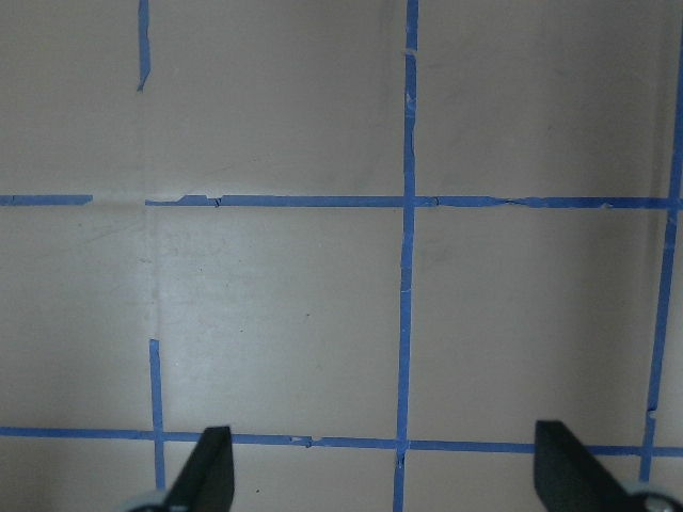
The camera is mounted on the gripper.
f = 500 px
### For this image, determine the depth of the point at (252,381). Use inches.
19.4

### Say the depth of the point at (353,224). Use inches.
18.3

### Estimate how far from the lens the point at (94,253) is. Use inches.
19.0

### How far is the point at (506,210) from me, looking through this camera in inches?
17.9

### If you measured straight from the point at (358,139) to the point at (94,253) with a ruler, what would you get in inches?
10.9

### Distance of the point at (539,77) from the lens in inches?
17.3

